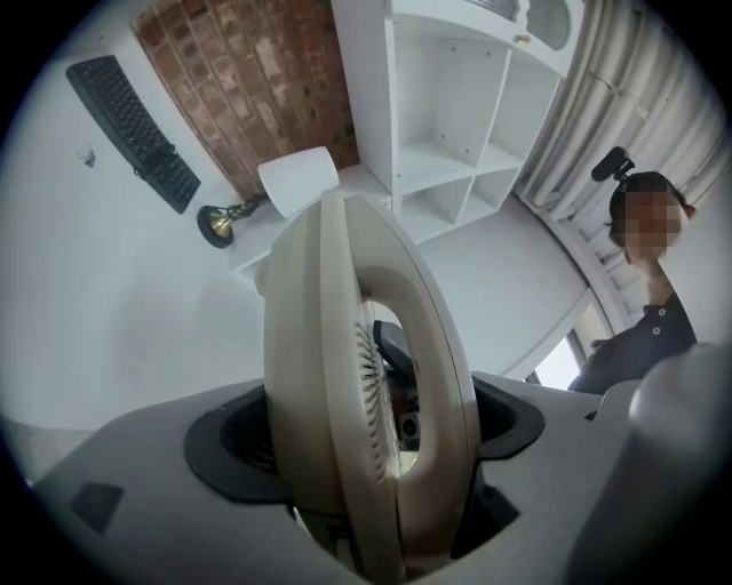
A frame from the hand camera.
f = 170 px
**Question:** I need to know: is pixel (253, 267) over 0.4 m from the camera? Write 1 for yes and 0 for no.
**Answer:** 1

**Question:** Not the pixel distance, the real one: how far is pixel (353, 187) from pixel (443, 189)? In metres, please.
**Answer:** Approximately 0.432 m.

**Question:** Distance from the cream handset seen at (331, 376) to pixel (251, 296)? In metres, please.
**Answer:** Approximately 0.564 m.

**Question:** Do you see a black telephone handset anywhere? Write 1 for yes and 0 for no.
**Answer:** 0

